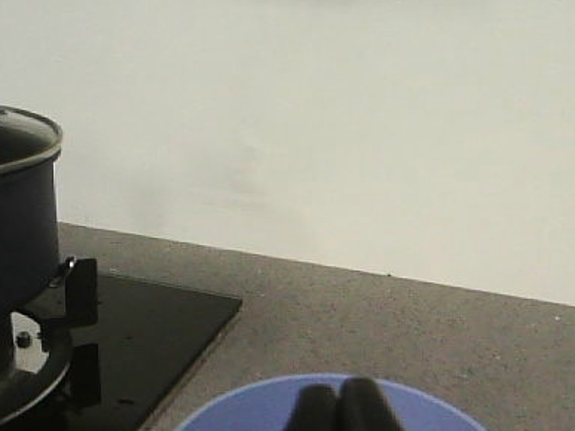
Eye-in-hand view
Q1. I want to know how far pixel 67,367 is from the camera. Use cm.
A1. 46.7 cm

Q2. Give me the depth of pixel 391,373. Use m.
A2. 0.495 m

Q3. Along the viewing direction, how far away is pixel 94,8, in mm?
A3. 654 mm

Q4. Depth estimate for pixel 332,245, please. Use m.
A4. 0.666 m

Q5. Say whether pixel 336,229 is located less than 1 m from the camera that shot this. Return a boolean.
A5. True

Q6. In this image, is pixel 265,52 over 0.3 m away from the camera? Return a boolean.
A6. True

